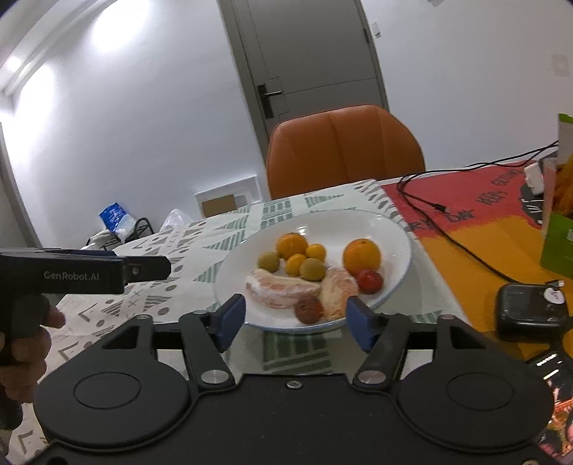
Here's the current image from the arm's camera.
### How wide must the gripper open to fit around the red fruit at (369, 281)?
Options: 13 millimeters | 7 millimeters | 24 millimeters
24 millimeters

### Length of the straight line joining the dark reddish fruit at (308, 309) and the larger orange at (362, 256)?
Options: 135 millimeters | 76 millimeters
76 millimeters

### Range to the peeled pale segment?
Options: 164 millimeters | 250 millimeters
250 millimeters

